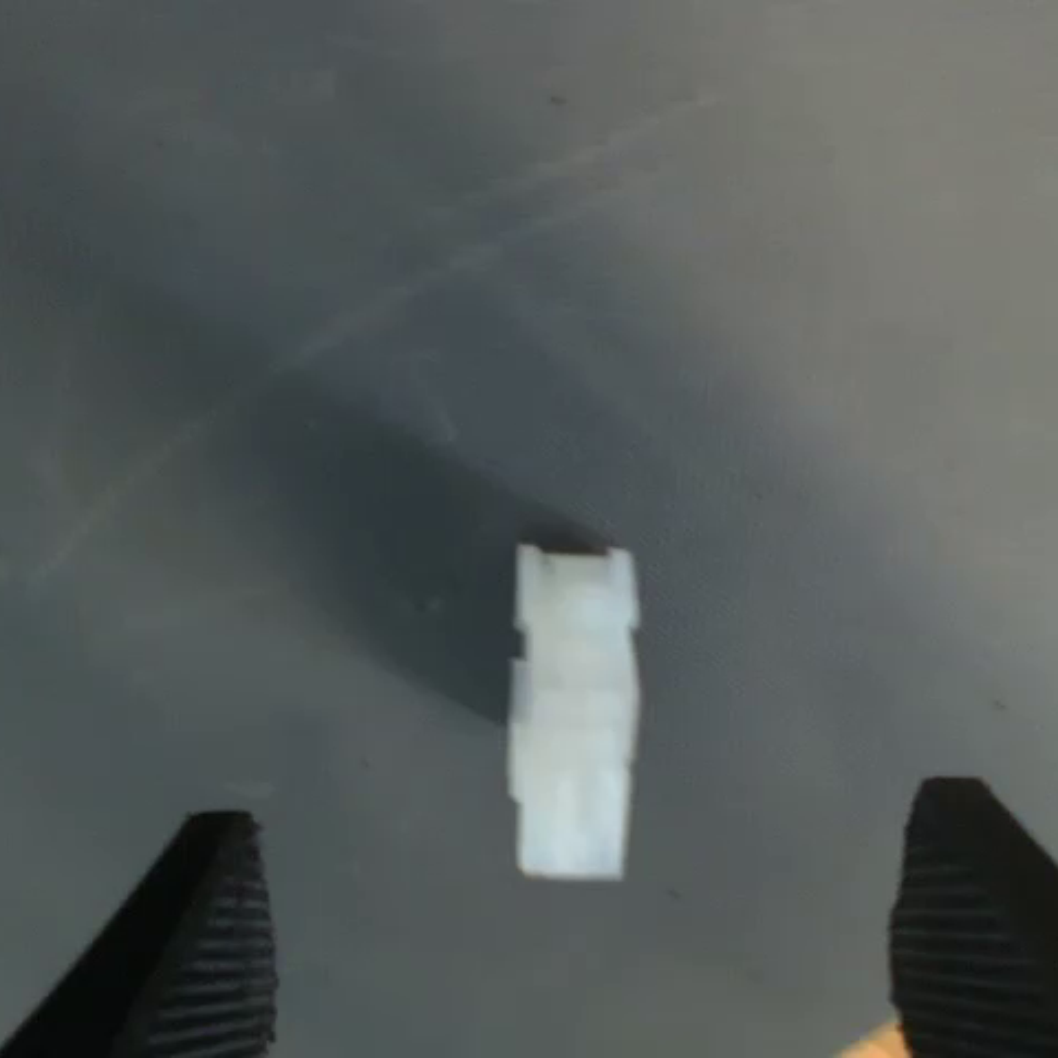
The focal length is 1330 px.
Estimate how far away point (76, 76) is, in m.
0.12
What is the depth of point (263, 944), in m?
0.12
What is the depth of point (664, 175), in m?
0.12
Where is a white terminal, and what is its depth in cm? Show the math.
Location: (571, 750)
Edges: (566, 879), (581, 555)
Apparent size = √((581 − 566)² + (879 − 555)²) = 324 px
Physical size ≈ 3.2 cm
Distance from the camera = focal length × physical size / apparent size = 1330 × 3.2 / 324 = 13.1 cm
